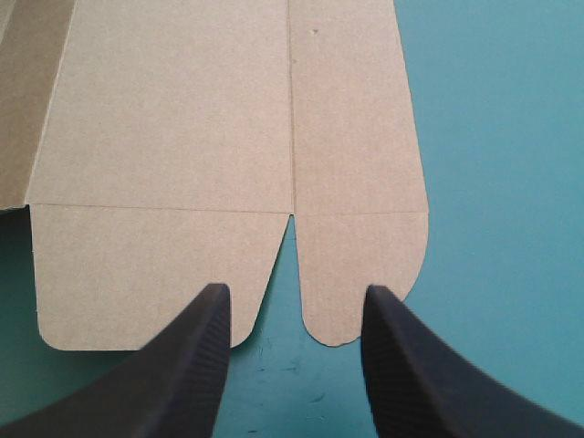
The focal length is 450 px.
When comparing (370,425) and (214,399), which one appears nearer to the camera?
(214,399)

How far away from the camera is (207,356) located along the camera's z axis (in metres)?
0.095

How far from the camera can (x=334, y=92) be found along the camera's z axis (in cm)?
38.0

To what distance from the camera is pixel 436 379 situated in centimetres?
7.7

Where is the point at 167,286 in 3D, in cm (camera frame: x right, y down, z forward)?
(-8.0, 5.8, 29.3)

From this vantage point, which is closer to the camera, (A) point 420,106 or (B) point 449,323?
(B) point 449,323

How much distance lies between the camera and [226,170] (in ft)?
1.135

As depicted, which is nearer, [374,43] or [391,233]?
[391,233]

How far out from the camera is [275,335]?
29.6 centimetres

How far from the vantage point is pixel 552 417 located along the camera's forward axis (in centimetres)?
6.6

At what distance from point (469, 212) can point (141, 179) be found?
0.241 metres

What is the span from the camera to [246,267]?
0.306 meters

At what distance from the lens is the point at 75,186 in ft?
1.066

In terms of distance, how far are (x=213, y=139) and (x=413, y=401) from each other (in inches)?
11.96

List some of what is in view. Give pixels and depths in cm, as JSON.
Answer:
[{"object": "lid", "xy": [182, 137], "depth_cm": 35.7}]

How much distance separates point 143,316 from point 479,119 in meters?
0.289

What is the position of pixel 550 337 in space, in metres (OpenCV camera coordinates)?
(0.165, 0.088, 0.288)
